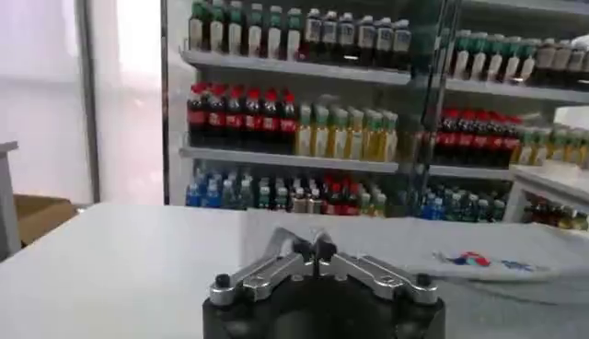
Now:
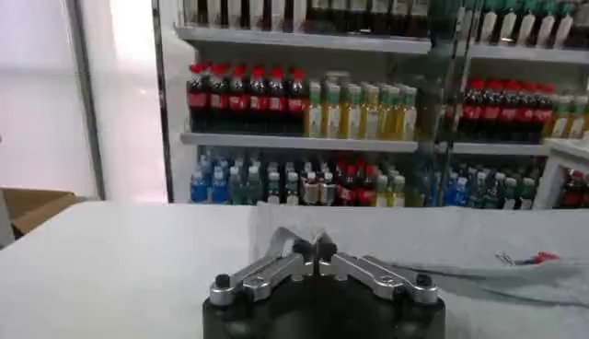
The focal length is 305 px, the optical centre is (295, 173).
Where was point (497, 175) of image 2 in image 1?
[471, 196]
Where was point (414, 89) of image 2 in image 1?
[396, 116]
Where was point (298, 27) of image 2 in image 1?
[292, 56]
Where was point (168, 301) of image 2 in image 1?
[178, 274]
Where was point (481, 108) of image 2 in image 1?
[456, 135]
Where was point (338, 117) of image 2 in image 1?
[325, 138]
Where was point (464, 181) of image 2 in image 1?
[440, 201]
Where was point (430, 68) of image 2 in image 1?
[411, 97]
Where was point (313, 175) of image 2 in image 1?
[301, 191]
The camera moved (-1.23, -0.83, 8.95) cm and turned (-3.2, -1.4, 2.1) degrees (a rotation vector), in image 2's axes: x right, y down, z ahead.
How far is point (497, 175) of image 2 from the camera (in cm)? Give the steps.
Match in image 1: (471, 196)
Lens distortion: small
Without the rotation = (471, 196) rotated by (3.2, 1.4, -2.1) degrees = (481, 172)
Shift in x = 481 - 497 = -16 px
Pixels from centre = 481 - 295 = 186 px
Depth = (focal length · move right - pixels from centre · move ahead) / shift = (305 · (-1.23) - 186 · 8.95) / (-16) = (-375.15 - 1664.7) / (-16) = -2039.85 / (-16) = 127.5 cm
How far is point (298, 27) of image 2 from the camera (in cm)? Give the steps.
Match in image 1: (292, 56)
Lens distortion: small
Without the rotation = (292, 56) rotated by (3.2, 1.4, -2.1) degrees = (295, 36)
Shift in y = 36 - 27 = 9 px, too small to triangulate
Estimated depth ≈ 106.3 cm
